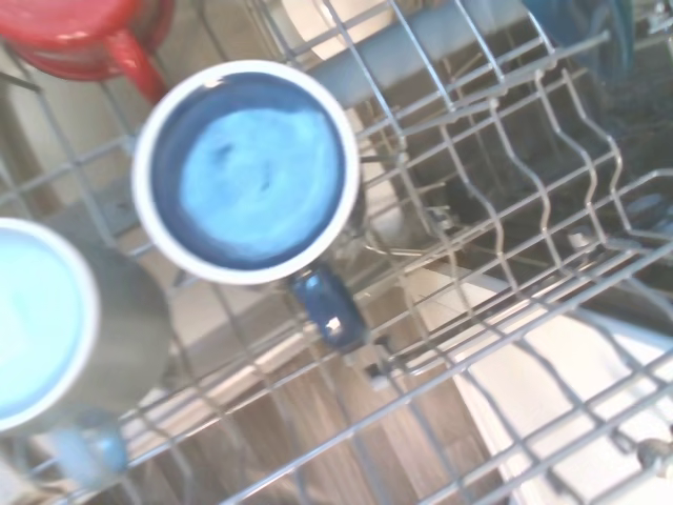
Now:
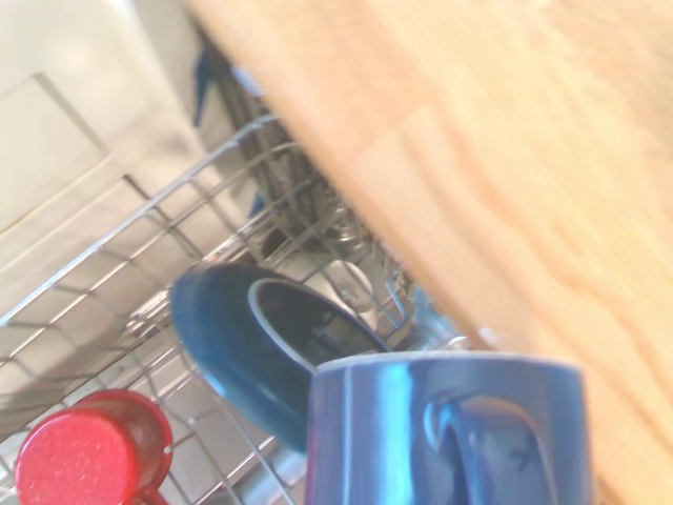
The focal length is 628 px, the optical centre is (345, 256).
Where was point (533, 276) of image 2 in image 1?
out of view
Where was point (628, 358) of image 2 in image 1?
out of view
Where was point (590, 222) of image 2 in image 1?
out of view
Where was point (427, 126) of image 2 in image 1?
out of view
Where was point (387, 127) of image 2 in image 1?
out of view
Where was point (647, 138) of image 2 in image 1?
out of view
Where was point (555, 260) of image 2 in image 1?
out of view
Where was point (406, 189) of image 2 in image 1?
out of view
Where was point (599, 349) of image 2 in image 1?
out of view
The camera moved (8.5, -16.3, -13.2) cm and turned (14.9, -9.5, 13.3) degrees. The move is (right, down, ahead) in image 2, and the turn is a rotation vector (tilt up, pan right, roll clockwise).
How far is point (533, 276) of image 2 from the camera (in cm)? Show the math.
In image 1: out of view, so can't triangulate
Depth ≈ 22.9 cm
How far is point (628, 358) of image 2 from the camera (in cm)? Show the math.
In image 1: out of view, so can't triangulate
Depth ≈ 22.7 cm
